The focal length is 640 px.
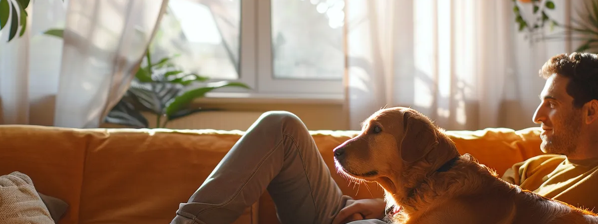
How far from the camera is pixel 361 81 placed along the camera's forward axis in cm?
332

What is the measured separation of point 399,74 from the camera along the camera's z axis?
336 cm

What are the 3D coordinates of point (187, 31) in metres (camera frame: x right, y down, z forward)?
(-0.61, -0.45, 3.58)

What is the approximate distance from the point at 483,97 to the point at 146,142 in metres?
1.90

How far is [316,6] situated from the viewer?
11.9 feet

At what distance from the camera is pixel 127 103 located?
331 cm

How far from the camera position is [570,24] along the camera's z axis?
3.48 meters

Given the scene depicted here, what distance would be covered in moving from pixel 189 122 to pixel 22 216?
1.52 metres

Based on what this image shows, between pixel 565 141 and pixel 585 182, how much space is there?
7.2 inches

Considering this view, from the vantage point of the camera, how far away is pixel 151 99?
3321 mm

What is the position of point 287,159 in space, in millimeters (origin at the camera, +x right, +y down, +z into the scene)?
(-35, 145, 1992)

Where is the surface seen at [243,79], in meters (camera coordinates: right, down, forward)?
(-0.31, -0.18, 3.59)

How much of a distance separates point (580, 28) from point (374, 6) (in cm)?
117

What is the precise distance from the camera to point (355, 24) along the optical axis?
335 cm

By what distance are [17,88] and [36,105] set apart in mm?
115

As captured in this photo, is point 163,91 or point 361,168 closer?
point 361,168

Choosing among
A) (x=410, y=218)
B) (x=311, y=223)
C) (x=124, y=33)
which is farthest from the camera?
(x=124, y=33)

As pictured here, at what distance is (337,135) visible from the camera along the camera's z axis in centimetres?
233

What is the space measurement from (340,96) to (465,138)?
1320 mm

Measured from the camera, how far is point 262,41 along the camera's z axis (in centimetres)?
359

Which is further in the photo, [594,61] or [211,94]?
[211,94]

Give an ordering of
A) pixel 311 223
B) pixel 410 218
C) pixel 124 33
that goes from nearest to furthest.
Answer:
pixel 410 218
pixel 311 223
pixel 124 33
